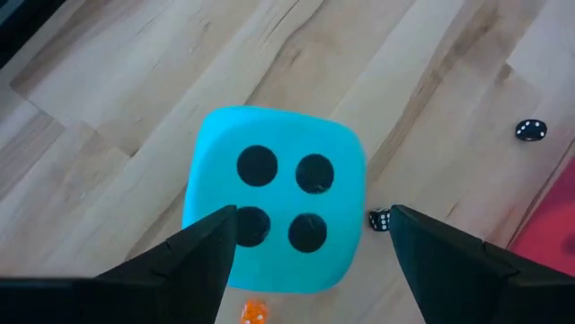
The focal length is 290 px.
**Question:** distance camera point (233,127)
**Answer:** 4.9 inches.

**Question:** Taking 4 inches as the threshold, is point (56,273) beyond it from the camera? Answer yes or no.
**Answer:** Yes.

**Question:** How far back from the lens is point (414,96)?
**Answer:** 8.7 inches.

